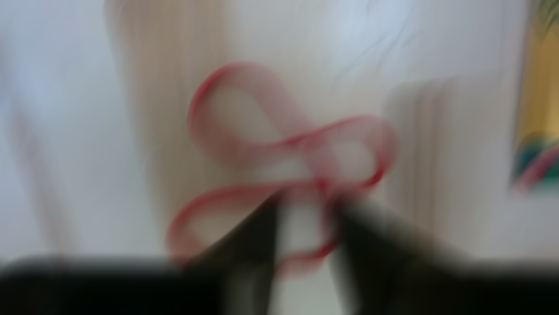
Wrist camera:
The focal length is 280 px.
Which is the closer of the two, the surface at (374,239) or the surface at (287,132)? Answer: the surface at (374,239)
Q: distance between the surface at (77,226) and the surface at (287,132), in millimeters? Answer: 84 mm
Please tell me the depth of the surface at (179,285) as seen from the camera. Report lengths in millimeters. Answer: 35 mm
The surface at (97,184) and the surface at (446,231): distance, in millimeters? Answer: 133 mm
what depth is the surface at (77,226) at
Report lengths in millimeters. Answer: 103 mm
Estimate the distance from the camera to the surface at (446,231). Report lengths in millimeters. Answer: 112 mm
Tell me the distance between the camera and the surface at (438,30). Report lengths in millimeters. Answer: 93 mm
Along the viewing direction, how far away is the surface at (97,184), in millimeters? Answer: 100 mm
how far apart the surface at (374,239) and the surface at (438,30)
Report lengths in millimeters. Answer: 73 mm
